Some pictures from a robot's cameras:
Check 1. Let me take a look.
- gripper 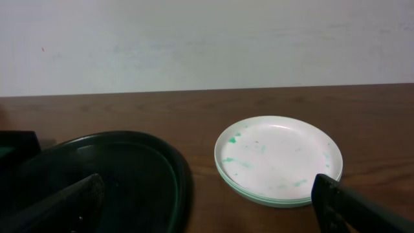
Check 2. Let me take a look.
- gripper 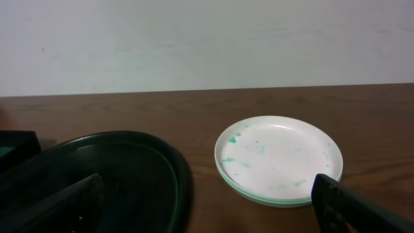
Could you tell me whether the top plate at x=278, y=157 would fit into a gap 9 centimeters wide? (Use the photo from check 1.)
Nope
